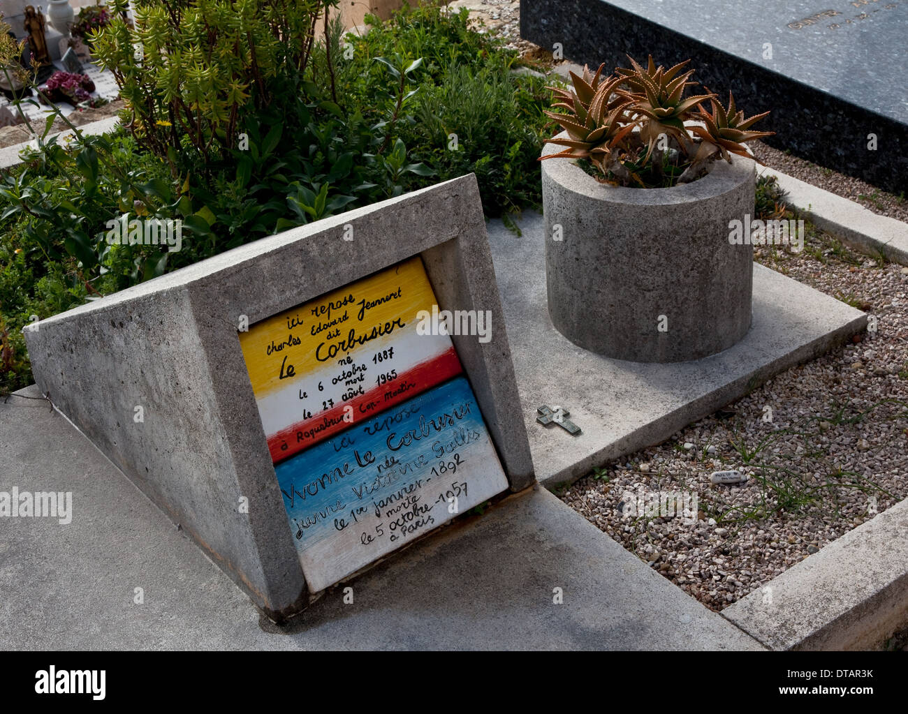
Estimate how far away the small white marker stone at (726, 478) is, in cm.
360.2
